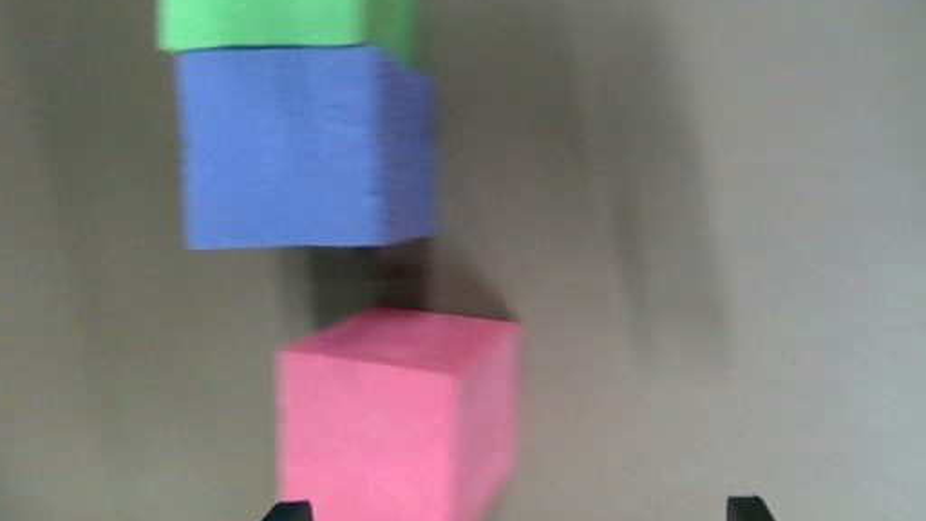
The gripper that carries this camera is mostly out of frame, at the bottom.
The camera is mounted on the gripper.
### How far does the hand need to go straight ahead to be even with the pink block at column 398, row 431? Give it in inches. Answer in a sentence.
Along the tool axis, the pink block at column 398, row 431 sits beyond the tool tip by 1.5 in.

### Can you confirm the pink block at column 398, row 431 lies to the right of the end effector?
No.

